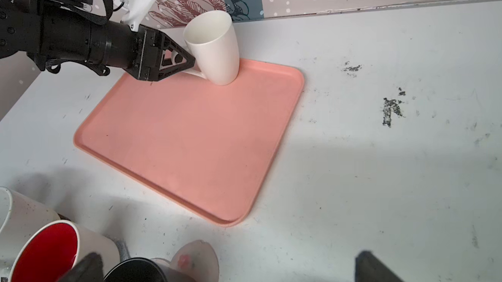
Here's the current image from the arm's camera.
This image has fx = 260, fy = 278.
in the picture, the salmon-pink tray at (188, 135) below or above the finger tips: above
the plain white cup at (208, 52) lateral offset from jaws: left by 0.027 m
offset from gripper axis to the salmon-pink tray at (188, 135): left by 0.064 m, down by 0.131 m
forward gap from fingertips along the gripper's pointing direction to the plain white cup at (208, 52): 0.339 m
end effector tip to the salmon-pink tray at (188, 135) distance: 0.344 m
